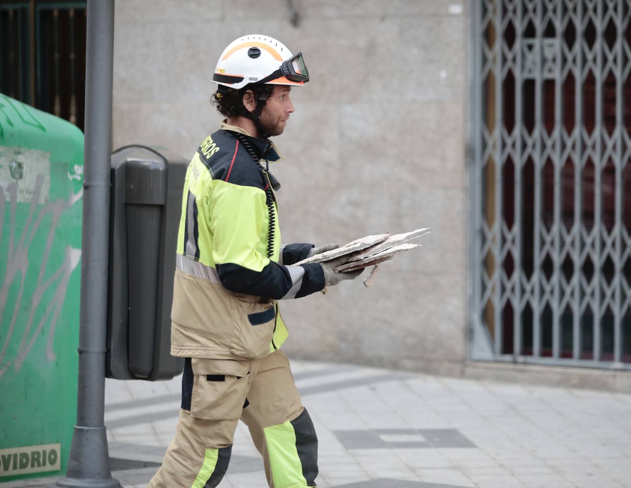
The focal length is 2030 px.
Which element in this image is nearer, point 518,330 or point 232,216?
point 232,216

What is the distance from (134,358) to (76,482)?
584 mm

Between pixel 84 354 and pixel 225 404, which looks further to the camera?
pixel 84 354

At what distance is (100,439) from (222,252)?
2294mm

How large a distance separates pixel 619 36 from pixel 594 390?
2.56 metres

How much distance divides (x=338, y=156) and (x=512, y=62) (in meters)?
1.61

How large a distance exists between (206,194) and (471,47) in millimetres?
8811

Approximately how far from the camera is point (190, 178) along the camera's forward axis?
6973 mm

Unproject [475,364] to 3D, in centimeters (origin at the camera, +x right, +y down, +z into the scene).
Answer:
(122, 92, 1547)

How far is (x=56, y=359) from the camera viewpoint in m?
9.41

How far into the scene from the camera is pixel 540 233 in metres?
15.1

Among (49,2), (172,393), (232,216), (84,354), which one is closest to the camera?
(232,216)

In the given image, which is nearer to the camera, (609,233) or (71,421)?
(71,421)

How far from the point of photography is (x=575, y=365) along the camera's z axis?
1498 centimetres

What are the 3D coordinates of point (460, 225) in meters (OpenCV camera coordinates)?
(1.11, -0.14, 15.48)

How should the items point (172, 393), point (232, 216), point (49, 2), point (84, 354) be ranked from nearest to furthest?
point (232, 216)
point (84, 354)
point (172, 393)
point (49, 2)

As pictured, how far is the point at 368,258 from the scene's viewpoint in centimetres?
710

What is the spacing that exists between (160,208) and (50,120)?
967 mm

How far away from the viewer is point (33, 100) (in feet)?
59.6

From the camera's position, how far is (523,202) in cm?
1539

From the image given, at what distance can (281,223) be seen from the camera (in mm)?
16328

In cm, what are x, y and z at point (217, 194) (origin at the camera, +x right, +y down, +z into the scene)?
(-32, -16, 662)

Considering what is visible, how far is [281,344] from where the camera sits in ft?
23.7
